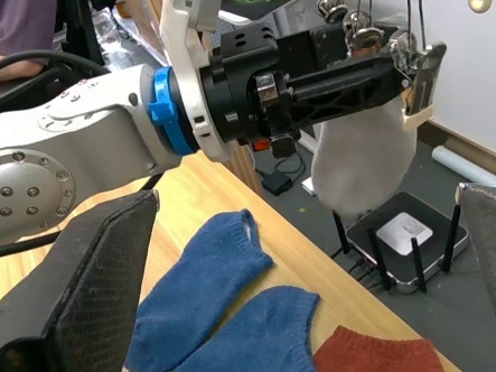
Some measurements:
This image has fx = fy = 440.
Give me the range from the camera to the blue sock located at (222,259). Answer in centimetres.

40.7 cm or so.

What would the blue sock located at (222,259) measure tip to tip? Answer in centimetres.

About 16.5 cm, I think.

